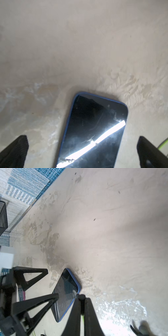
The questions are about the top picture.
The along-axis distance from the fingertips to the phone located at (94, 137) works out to 2.7 cm.
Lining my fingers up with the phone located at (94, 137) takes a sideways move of 1.2 cm right.
